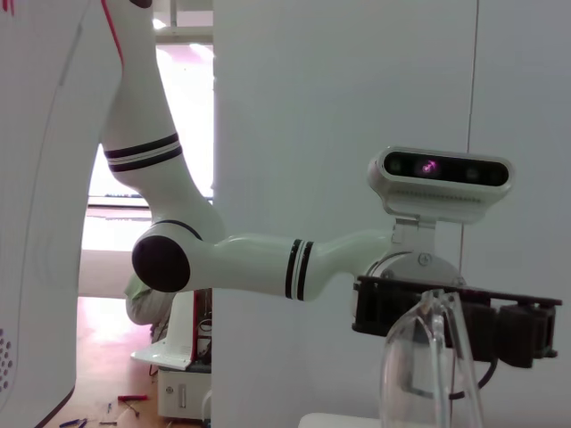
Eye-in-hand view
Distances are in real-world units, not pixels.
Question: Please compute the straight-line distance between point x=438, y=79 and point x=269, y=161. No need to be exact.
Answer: about 10 inches

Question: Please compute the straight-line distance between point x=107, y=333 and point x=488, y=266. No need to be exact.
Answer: about 86 inches

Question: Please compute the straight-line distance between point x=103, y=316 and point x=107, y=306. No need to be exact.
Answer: about 5 inches

